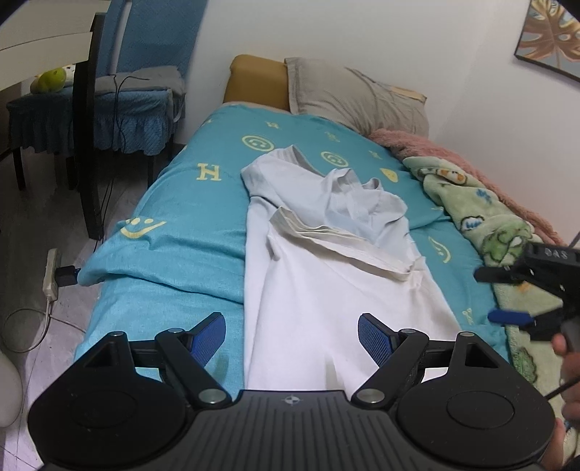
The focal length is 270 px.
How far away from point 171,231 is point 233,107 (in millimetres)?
649

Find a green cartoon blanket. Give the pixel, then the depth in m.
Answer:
[481, 214], 0.616 m

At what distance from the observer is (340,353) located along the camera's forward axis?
0.234 m

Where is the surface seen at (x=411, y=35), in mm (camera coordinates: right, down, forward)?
(558, -1024, 861)

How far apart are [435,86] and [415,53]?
0.209 meters

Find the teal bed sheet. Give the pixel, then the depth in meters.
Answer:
(188, 231), 0.294 meters

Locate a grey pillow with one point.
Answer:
(355, 94)

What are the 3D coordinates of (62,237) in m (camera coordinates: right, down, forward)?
(-0.761, -0.051, 0.647)

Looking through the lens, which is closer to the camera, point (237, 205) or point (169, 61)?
point (237, 205)

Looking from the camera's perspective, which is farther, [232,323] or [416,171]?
[416,171]

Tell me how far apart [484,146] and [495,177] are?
17.1 cm

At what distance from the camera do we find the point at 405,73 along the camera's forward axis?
0.996 meters

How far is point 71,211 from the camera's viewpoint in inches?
28.84

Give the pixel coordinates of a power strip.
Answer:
(50, 275)

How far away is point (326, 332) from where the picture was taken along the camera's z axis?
24.7 cm

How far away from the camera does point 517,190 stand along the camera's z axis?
0.758m

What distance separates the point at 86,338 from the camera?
0.631 feet

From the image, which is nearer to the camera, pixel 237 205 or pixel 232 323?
pixel 232 323

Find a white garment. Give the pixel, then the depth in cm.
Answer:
[326,268], 29.6 cm

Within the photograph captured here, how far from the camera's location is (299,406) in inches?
2.23

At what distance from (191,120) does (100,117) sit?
51.9 cm

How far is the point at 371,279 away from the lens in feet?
1.034

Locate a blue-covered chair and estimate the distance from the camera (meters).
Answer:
[108,108], 0.629 meters
